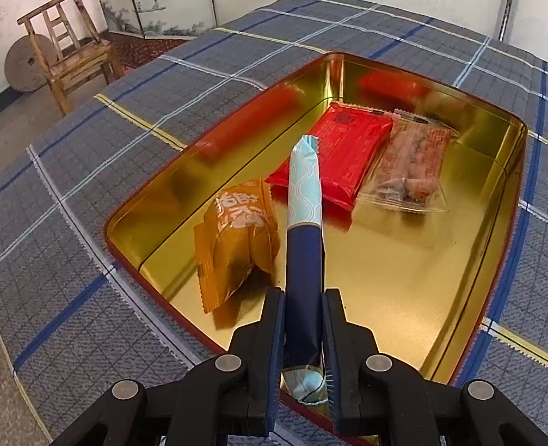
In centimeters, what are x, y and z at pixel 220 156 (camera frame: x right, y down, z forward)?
(-3.6, -4.5, 22.0)

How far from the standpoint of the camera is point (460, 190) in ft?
0.712

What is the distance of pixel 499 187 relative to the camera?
0.213 metres

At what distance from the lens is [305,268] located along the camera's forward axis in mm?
125

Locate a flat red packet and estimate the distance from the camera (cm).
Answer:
(347, 152), 22.8 cm

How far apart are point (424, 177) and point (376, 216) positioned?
0.041 m

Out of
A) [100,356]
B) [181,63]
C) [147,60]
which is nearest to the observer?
[100,356]

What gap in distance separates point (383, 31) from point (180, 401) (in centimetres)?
50.0

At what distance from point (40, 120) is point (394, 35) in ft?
7.110

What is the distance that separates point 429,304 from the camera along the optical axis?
0.170 metres

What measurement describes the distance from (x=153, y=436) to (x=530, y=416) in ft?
0.595

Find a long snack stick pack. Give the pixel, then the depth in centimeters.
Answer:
[306,223], 13.9 centimeters

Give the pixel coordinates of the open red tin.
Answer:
(506, 190)

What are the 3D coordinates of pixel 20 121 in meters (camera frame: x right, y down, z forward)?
(-1.795, -0.679, 1.767)

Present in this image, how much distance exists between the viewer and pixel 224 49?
0.400 m

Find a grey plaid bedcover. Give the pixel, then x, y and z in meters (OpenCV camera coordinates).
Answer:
(80,180), at (-0.175, -0.036, 0.265)

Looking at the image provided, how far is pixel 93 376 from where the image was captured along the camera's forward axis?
0.524ft

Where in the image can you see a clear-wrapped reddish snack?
(413,164)

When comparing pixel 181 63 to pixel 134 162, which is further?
pixel 181 63

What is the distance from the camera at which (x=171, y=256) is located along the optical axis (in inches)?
8.11

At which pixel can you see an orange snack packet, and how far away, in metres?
(239, 239), 0.163 metres

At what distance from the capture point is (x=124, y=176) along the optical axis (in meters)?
0.258

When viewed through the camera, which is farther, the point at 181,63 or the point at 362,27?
the point at 362,27
